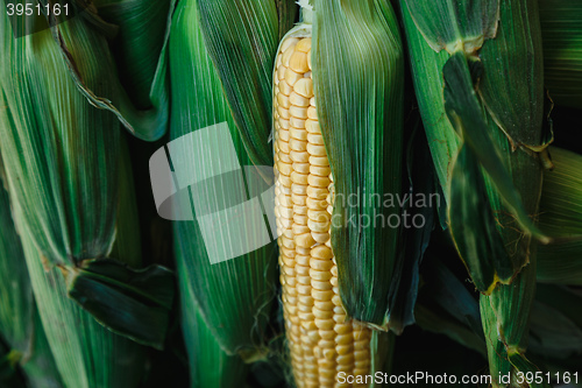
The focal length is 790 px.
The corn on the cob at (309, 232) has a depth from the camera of 393 mm.
